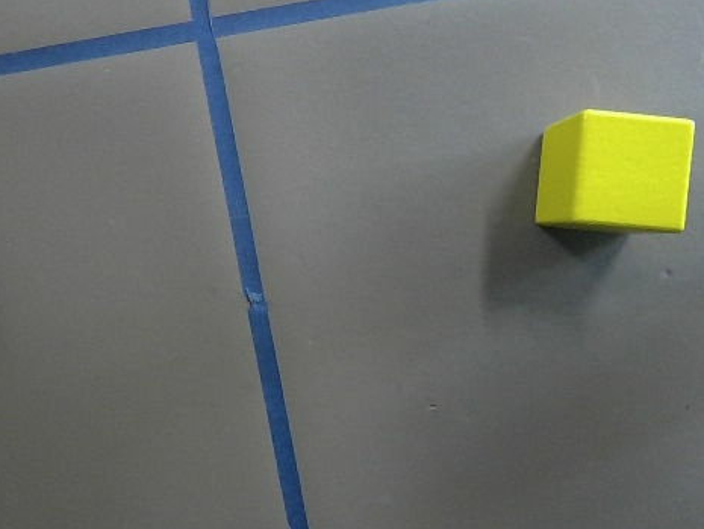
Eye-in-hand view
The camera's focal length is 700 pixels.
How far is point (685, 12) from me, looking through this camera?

0.365 m.

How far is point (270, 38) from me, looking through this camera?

0.345 m.

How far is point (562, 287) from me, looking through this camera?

0.360 m.

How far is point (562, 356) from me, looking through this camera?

0.360 m.

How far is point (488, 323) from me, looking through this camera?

0.356 m.

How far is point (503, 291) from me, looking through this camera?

0.357 m.

